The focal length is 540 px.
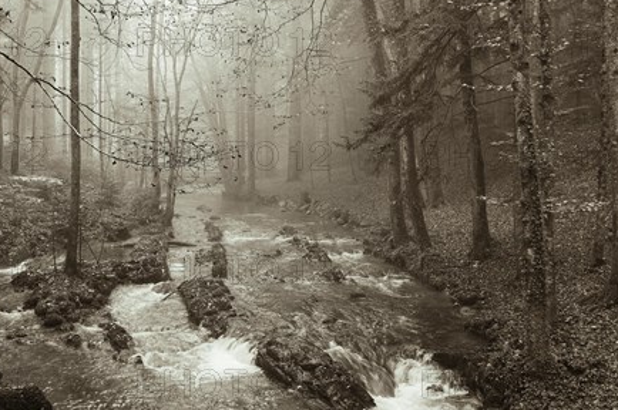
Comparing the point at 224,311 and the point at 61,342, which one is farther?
the point at 224,311

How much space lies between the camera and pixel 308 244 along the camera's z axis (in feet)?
64.6

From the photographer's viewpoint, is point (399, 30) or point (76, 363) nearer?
point (76, 363)

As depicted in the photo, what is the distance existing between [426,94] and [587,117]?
1153 cm

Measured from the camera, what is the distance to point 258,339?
10.9 metres

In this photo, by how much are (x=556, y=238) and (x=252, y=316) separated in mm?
8033

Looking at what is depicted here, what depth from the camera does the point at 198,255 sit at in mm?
18448

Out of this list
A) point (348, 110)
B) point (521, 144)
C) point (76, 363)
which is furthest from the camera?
point (348, 110)

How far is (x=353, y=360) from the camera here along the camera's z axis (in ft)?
33.9

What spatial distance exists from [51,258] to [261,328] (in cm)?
840

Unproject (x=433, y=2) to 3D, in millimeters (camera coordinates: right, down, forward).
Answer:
(3135, -5136, 13783)

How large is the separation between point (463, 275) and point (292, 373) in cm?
662

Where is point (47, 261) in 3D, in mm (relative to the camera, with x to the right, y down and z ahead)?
(-7817, 1684, 15742)

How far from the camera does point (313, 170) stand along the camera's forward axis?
38.9 m

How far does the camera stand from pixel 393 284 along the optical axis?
15330 mm

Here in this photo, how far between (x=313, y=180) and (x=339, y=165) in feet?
8.59

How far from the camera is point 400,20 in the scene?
1494 centimetres

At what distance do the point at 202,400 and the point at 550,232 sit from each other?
625 cm

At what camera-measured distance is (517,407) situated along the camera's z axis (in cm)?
816

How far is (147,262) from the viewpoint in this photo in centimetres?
1596

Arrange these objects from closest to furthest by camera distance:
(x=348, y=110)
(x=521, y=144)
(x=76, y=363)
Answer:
(x=521, y=144) < (x=76, y=363) < (x=348, y=110)

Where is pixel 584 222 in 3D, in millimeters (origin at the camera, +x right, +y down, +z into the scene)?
(7260, 463, 14776)

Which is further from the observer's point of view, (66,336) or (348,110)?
(348,110)
